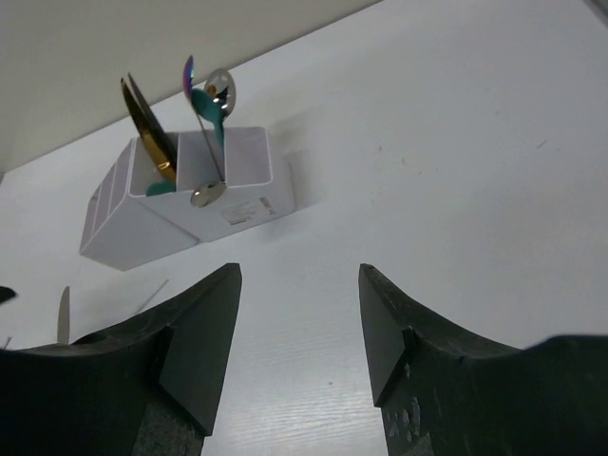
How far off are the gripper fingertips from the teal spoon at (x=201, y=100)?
13.7 in
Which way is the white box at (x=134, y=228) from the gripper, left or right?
Left
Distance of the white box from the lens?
17.9 in
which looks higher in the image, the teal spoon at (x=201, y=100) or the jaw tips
The teal spoon at (x=201, y=100)
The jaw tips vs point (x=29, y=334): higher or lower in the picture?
Higher
